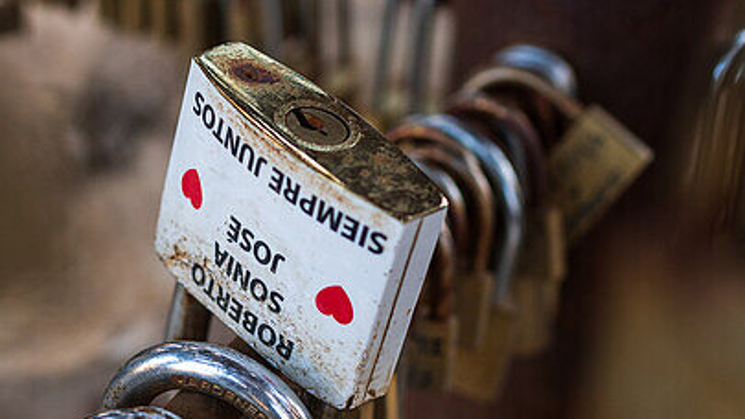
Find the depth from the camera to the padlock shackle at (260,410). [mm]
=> 277
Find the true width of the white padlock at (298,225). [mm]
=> 42
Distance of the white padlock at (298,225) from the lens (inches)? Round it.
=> 11
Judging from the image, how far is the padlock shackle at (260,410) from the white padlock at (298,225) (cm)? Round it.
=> 3
